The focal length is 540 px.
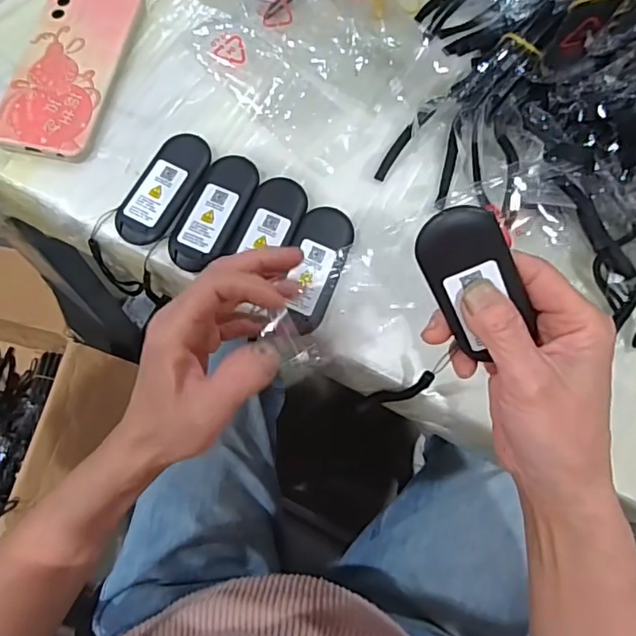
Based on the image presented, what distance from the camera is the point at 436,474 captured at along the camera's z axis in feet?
1.954

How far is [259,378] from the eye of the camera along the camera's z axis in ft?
0.860

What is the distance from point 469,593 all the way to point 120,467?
13.96 inches

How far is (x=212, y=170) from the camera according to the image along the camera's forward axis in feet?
1.266

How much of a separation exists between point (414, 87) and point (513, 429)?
0.283 m

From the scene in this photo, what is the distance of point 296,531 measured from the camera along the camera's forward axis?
0.629m

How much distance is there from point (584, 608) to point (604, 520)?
0.182 ft

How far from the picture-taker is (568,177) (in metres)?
0.367

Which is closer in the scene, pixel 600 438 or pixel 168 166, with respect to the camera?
pixel 600 438

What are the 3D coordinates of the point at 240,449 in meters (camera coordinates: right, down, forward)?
(-0.086, 0.139, 0.567)

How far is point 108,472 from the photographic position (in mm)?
290

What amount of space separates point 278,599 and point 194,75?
414 mm

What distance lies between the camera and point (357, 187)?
0.398 m

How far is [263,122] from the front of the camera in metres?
0.408

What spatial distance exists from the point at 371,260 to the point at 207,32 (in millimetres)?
234

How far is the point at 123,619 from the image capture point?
46.2cm

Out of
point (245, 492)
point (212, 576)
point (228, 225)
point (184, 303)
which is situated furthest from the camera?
point (245, 492)

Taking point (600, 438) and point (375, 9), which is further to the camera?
point (375, 9)

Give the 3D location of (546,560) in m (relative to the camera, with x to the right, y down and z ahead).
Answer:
(0.119, 0.130, 0.305)

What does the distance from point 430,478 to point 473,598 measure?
0.128 meters

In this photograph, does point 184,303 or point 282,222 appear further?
point 282,222

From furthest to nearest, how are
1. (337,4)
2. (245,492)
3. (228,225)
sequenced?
(245,492), (337,4), (228,225)

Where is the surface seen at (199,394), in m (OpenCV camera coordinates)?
(-0.060, 0.037, 0.259)
